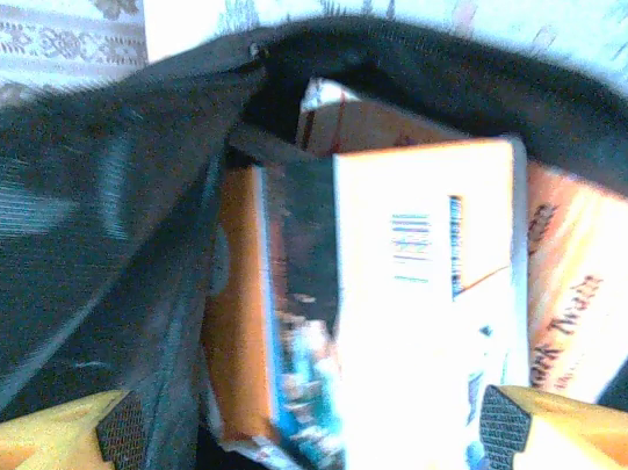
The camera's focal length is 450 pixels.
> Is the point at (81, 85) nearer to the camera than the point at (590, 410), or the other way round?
Comparing the point at (590, 410) with the point at (81, 85), the nearer to the camera is the point at (590, 410).
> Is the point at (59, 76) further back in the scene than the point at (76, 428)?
Yes
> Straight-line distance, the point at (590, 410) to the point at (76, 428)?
The real-world distance between the point at (590, 410) and the point at (76, 428) is approximately 3.4 inches.
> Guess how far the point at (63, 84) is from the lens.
The range from the camera to the point at (63, 84) is 20.7 inches.
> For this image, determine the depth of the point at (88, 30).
The camera is separated from the point at (88, 30) by 21.1 inches.
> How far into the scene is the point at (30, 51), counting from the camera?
The point at (30, 51) has a depth from the camera of 19.8 inches.
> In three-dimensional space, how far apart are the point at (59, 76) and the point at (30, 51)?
A straight line from the point at (59, 76) to the point at (30, 51) would be 1.4 inches long.
